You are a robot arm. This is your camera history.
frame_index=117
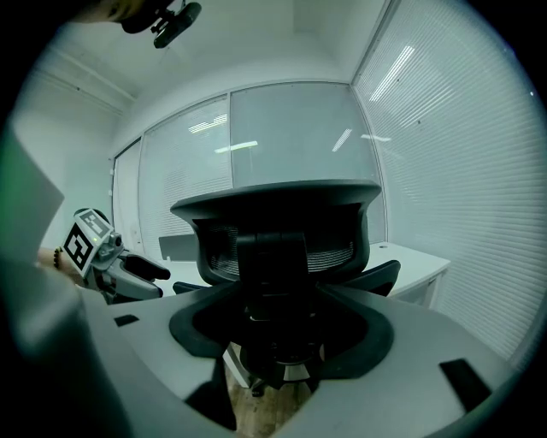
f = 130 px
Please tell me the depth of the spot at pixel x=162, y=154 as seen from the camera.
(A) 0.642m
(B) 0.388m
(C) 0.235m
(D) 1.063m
(D) 1.063m
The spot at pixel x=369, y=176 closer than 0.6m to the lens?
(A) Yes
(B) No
(B) No
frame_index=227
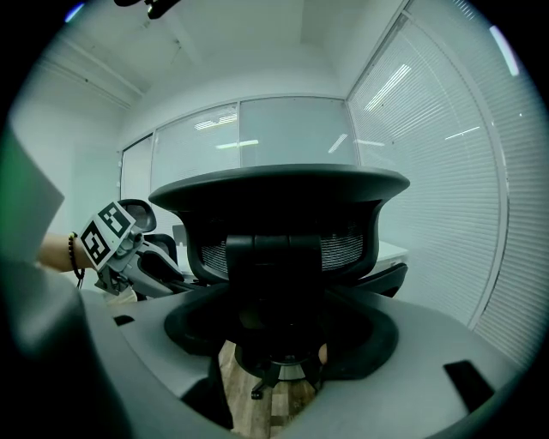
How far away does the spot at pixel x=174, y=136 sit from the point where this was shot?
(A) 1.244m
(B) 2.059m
(A) 1.244m
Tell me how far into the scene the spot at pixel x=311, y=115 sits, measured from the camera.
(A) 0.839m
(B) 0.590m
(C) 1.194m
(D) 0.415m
(C) 1.194m
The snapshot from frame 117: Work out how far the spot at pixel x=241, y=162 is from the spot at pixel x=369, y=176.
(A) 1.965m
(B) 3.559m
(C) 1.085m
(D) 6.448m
(C) 1.085m
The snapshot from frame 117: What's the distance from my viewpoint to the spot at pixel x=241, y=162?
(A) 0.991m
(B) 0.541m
(A) 0.991m
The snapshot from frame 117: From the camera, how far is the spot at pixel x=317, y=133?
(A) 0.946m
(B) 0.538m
(A) 0.946m
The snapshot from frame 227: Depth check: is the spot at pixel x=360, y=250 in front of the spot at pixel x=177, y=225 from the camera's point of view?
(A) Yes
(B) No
(A) Yes
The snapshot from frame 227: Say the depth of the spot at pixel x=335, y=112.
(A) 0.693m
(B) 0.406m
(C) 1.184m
(C) 1.184m
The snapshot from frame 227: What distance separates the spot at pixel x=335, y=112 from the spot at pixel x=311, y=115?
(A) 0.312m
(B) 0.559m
(A) 0.312m
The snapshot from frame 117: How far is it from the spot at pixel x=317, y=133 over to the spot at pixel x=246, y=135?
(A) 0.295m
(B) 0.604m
(B) 0.604m
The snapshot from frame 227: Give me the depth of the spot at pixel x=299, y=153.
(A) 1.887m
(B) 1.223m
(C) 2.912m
(B) 1.223m
